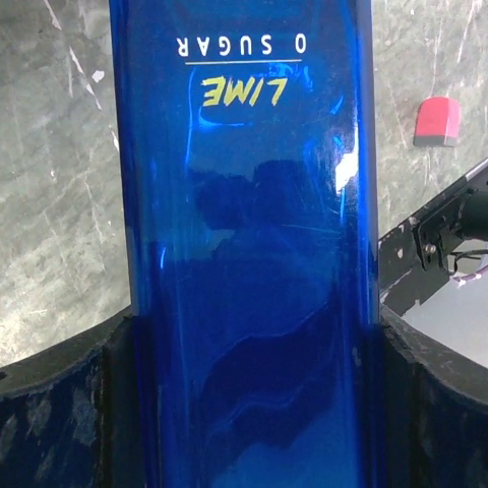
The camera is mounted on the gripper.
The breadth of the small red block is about 1.8 in.
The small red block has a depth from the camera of 18.7 in.
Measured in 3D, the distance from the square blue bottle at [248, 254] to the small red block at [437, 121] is 16.8 in.
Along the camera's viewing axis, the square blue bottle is 4.3 in out.
